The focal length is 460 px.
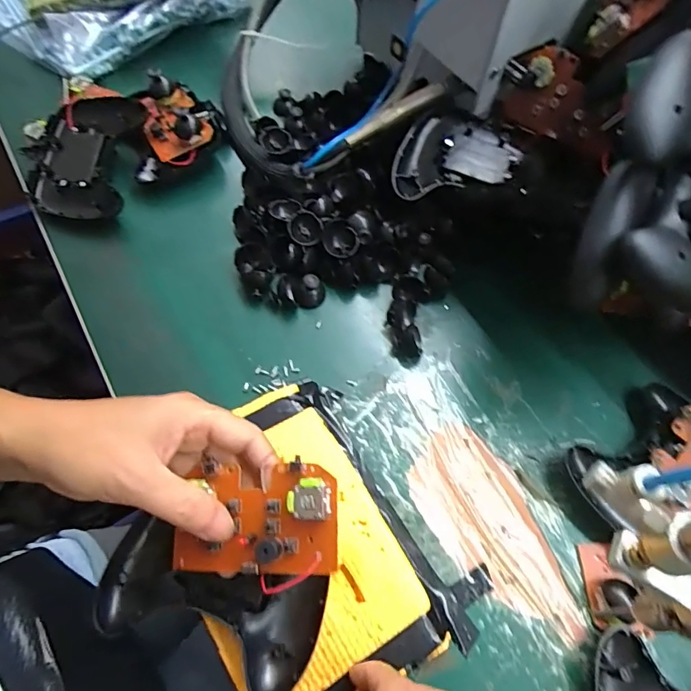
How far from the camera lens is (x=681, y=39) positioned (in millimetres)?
240

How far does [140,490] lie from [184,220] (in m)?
0.299

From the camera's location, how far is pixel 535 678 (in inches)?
10.55

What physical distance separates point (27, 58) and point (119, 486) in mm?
551

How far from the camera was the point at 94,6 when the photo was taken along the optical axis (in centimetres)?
49.1

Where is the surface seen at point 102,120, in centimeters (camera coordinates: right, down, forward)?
(-22.3, -20.6, 43.3)

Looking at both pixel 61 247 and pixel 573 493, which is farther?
pixel 61 247

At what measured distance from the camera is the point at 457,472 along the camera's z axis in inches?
12.67

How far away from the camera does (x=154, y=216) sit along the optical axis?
1.445 ft

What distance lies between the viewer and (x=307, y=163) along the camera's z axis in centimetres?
41.3

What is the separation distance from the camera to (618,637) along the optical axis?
26.7cm

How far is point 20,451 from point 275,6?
1.668ft

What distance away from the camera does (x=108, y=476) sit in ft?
0.688

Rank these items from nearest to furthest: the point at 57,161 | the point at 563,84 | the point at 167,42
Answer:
the point at 563,84
the point at 57,161
the point at 167,42

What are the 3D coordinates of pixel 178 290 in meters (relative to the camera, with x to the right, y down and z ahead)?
(-0.144, -0.047, 0.402)

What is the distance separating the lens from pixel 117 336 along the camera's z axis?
1.225 ft

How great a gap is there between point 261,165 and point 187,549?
34.1 centimetres

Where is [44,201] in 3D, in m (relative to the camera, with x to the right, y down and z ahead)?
(-0.268, -0.128, 0.419)

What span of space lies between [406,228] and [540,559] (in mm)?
271

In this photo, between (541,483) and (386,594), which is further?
(541,483)

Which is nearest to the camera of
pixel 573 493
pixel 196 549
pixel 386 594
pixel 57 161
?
pixel 196 549

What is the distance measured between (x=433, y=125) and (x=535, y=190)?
0.102 metres

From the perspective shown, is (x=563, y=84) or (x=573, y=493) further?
(x=563, y=84)
